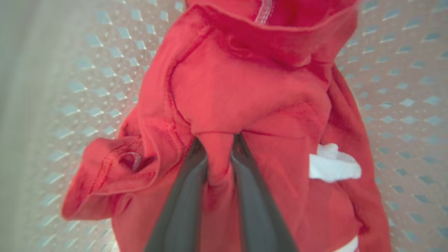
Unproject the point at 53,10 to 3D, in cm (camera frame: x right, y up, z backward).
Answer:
(-7.8, 5.0, -7.2)

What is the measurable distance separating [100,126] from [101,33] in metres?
0.063

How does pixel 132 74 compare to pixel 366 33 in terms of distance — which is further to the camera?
pixel 132 74

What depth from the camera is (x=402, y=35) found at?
3.30 inches

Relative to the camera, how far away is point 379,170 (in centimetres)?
11.9

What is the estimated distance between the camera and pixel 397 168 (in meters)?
0.106

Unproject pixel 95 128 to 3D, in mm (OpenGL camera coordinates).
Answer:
(-91, -6, -117)

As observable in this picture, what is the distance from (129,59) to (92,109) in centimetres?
4.3

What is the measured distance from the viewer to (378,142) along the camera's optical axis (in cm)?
11.9

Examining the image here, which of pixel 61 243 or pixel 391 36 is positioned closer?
pixel 391 36

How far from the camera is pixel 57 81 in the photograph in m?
0.086

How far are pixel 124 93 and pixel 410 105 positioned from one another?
0.632 feet

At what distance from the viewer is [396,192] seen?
4.13 inches

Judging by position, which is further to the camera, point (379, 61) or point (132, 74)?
point (132, 74)

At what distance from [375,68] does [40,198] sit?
0.725ft

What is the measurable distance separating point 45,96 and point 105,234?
0.129 metres

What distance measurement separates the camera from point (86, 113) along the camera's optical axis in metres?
0.108

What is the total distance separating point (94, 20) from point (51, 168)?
0.089 m

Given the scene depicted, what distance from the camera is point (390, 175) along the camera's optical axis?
0.361 feet

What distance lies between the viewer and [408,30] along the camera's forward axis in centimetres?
8.0

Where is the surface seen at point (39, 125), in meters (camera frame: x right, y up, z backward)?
(-0.097, -0.003, -0.085)
